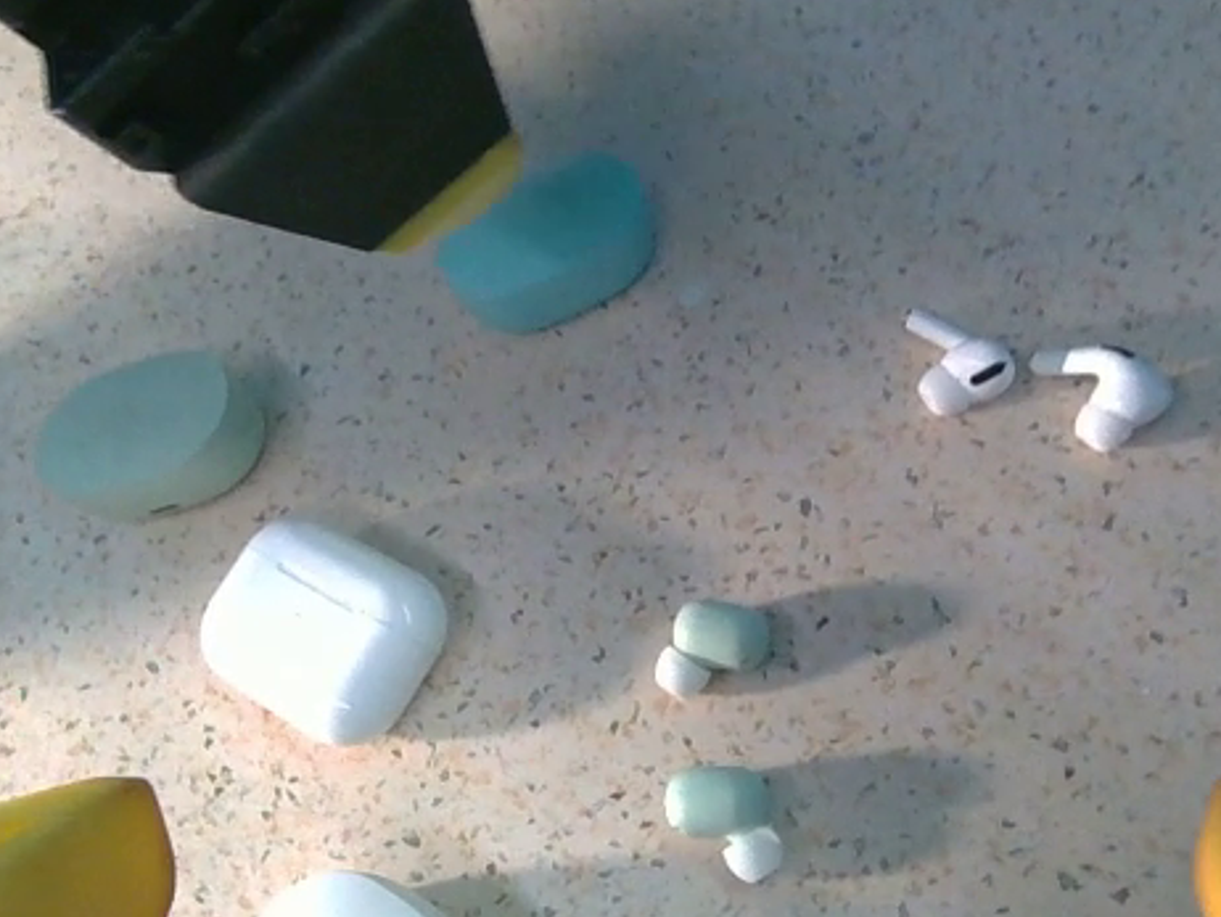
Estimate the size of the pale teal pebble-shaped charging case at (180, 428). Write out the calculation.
Real span: about 6.1 cm
Opposite edges: (37, 470), (261, 406)
Apparent span = sqrt((261 - 37)^2 + (470 - 406)^2) = 233 px
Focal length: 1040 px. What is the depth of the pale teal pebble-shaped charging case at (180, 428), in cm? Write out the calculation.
Distance = focal length * real span / apparent span = 1040 * 6.1 / 233 = 27.2 cm
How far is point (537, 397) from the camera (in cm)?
28.3
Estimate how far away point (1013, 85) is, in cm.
29.8
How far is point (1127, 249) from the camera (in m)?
0.27
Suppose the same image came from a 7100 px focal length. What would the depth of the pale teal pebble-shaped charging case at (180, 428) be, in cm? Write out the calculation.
Distance = focal length * real span / apparent span = 7100 * 6.1 / 233 = 185.9 cm
